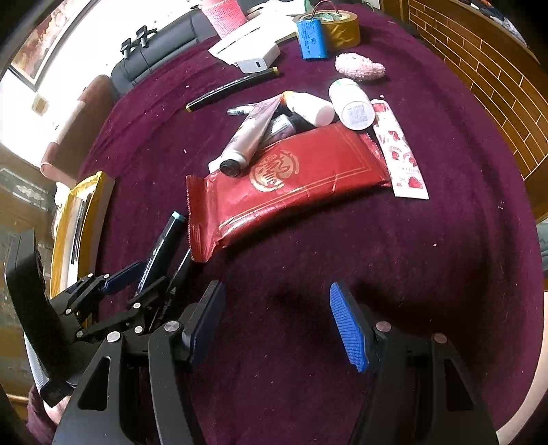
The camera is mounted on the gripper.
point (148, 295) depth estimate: 14.8 cm
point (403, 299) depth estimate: 12.2 cm
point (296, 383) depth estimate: 12.9 cm
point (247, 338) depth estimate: 15.1 cm
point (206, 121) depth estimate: 24.2 cm
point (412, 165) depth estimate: 13.3 cm
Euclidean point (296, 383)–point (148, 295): 13.7 cm
